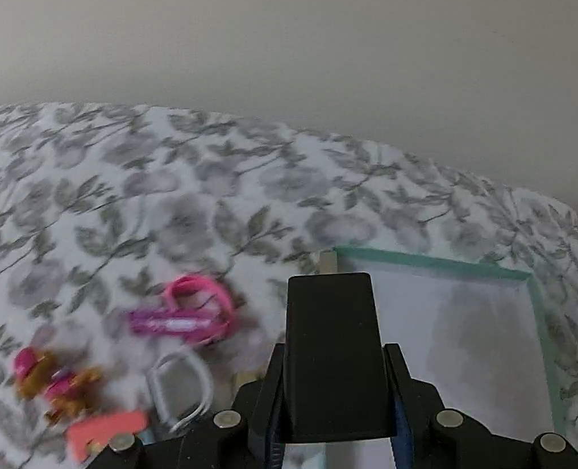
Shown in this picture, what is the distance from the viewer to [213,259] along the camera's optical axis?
1.037ft

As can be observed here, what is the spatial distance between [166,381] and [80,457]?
9.7cm

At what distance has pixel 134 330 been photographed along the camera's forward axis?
25.9 centimetres

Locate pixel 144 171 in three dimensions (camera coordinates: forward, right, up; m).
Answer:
(0.374, -0.166, 0.074)

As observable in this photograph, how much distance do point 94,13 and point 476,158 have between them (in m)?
0.584

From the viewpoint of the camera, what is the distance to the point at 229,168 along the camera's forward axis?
0.387 metres

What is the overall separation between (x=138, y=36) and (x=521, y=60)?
1.606 ft

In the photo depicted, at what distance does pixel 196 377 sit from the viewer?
0.252 m

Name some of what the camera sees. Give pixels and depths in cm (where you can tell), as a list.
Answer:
- white clip [179,386]: 24.6 cm
- shallow teal-rimmed tray [543,329]: 28.5 cm
- coral comb [108,434]
- black rectangular box [335,357]: 9.0 cm

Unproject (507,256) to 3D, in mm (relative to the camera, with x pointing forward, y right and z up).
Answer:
(359, 260, -22)

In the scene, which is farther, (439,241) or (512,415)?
(439,241)

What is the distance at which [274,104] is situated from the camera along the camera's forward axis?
440 millimetres

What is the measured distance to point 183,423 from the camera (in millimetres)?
213

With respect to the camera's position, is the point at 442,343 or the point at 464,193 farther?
the point at 464,193

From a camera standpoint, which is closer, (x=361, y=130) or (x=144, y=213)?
(x=144, y=213)

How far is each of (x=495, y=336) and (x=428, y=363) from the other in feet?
0.284

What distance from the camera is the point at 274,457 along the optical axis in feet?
0.226

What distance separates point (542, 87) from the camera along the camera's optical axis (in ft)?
1.105
